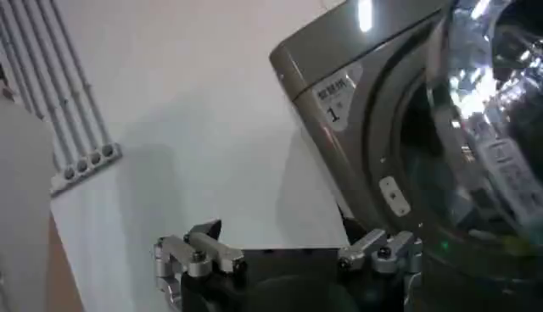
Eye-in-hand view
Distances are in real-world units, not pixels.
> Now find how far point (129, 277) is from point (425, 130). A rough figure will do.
Approx. 1.6 meters.
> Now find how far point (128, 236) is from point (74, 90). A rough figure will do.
Approx. 0.9 meters.
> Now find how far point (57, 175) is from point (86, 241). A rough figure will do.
Approx. 0.4 meters.
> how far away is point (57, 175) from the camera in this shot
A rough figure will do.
Approx. 1.6 meters.
